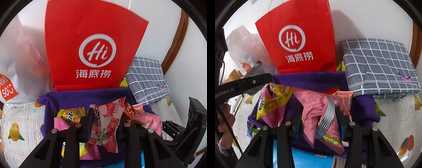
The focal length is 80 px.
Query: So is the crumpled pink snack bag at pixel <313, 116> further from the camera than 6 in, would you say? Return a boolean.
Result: false
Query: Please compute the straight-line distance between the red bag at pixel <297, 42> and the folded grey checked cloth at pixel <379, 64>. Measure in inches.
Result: 9.8 in
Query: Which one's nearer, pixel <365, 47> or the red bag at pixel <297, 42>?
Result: the red bag at pixel <297, 42>
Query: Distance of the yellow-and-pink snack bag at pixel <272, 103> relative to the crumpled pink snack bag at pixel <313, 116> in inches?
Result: 6.2 in
